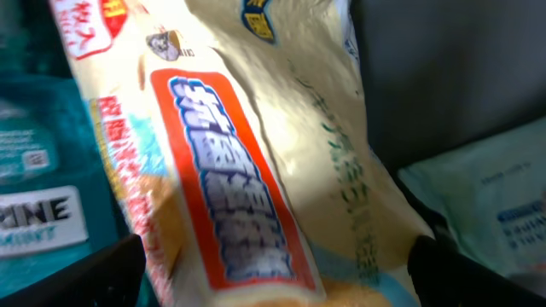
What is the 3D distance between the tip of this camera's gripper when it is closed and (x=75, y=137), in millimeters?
82

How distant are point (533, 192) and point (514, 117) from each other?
39mm

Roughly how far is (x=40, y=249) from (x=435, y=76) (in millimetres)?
183

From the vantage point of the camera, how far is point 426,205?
0.444 feet

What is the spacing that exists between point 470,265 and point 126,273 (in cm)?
10.1

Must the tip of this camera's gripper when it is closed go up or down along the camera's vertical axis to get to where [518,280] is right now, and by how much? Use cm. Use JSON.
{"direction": "down", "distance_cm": 2.8}

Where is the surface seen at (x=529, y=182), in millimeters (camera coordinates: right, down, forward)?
(116, 13, 125)

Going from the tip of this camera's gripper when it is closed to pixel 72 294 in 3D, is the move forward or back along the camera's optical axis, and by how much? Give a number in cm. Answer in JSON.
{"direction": "back", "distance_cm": 2.8}

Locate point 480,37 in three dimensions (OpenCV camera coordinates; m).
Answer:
(0.096, -0.054, 0.127)

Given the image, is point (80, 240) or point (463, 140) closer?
point (80, 240)

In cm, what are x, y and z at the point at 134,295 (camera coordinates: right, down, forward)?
(-4.9, 4.9, 9.5)

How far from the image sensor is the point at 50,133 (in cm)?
9.5

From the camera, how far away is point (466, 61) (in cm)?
13.0

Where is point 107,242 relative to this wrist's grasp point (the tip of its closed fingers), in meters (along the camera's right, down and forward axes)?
(-0.071, 0.004, 0.023)

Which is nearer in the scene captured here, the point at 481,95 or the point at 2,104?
the point at 2,104

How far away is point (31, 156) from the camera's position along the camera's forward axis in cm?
9.4

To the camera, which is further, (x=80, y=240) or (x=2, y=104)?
(x=80, y=240)

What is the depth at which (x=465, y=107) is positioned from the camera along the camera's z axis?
13.6 centimetres

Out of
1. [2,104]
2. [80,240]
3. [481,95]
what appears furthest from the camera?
[481,95]

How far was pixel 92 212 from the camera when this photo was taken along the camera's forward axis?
0.111 metres

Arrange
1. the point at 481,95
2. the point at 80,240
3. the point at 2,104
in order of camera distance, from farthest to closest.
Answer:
the point at 481,95 → the point at 80,240 → the point at 2,104

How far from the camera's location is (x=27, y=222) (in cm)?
10.0

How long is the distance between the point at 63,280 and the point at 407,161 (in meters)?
0.143

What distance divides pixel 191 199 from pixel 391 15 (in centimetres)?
11.4

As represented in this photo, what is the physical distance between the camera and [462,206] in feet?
0.423

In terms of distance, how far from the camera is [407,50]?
0.126m

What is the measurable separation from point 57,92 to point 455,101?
0.170 meters
